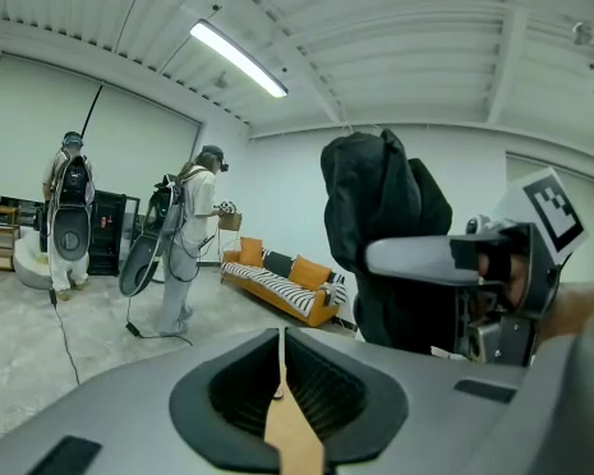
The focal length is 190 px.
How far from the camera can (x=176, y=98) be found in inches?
89.88

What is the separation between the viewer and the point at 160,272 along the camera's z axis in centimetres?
213.1

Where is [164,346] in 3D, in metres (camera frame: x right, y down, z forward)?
(-0.985, 0.831, 1.142)

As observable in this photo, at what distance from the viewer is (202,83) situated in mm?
2235

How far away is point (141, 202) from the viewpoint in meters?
2.407

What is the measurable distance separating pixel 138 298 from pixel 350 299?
2.440 m

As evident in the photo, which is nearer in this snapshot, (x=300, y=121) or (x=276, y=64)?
(x=276, y=64)

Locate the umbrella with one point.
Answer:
(367,201)

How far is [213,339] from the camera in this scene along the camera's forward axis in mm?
1453

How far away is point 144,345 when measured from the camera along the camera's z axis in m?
1.066

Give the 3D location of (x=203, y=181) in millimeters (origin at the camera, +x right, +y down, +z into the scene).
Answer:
(-644, -390, 1223)

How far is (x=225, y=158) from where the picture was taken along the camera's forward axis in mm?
3278

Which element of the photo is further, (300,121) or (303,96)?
(300,121)

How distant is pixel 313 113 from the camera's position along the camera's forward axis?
270.4 cm

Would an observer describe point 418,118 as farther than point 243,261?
No

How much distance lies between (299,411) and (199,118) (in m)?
3.810

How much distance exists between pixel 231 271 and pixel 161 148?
7.433ft

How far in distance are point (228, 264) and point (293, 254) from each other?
0.970 meters
